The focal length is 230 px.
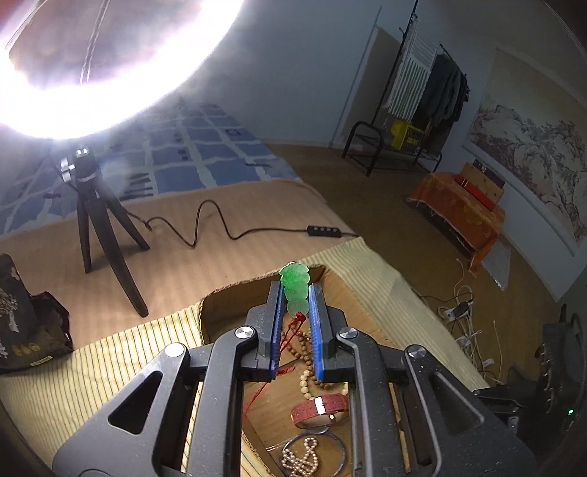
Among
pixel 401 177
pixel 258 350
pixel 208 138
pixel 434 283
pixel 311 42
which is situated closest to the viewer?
pixel 258 350

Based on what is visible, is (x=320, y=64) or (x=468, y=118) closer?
(x=320, y=64)

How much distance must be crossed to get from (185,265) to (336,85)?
6.085 ft

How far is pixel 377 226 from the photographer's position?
1.163 metres

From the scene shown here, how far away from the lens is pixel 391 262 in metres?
0.958

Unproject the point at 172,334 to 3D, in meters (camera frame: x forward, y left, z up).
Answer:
(0.212, 0.139, -0.117)

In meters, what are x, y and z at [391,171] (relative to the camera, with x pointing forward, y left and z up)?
(1.965, -0.929, 0.574)

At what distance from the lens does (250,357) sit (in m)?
0.069

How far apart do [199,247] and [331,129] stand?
1872mm

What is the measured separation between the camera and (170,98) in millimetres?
695

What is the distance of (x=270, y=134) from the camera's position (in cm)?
163.0

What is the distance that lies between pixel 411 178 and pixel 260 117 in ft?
5.131

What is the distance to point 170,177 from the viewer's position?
46.7 centimetres

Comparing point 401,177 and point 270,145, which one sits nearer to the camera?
point 270,145

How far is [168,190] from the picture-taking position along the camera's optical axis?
427 millimetres

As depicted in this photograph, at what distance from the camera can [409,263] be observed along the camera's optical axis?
98.4 centimetres

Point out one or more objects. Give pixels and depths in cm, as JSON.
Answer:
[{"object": "cardboard box", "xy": [220, 305], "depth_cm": 22.1}, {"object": "tripod", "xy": [99, 220], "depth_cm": 16.4}, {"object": "green jade pendant", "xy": [294, 284], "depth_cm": 11.8}]

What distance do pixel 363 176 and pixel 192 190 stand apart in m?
1.466
